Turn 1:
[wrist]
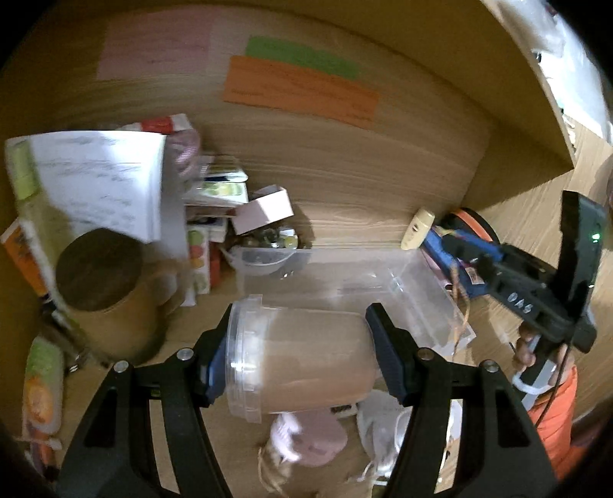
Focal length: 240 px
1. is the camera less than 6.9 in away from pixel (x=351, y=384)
Yes.
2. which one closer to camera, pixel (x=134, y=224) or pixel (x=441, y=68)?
pixel (x=134, y=224)
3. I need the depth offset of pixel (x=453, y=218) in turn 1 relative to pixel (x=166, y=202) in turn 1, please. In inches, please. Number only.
10.7
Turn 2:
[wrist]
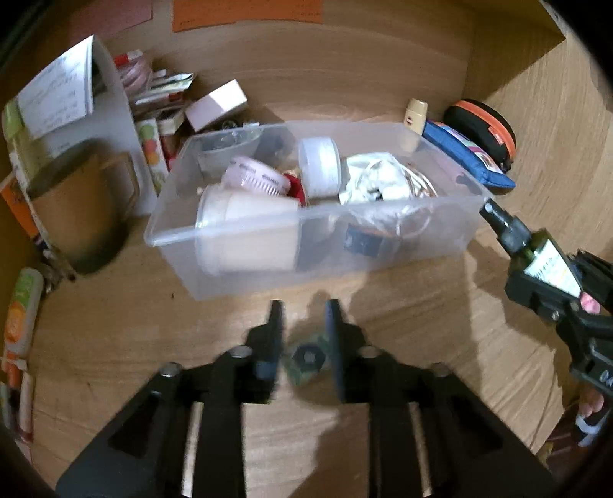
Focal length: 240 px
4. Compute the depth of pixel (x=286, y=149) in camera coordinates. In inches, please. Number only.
9.9
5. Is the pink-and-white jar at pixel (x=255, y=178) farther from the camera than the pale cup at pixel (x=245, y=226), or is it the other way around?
pink-and-white jar
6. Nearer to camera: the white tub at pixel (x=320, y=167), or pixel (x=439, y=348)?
pixel (x=439, y=348)
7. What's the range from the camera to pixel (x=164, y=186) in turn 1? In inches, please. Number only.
5.6
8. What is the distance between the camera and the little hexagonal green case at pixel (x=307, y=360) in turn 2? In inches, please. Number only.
5.1
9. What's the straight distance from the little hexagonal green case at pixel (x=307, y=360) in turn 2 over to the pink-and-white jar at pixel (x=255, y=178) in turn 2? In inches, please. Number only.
5.4
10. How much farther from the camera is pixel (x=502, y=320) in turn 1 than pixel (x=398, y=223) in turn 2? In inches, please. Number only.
8.1
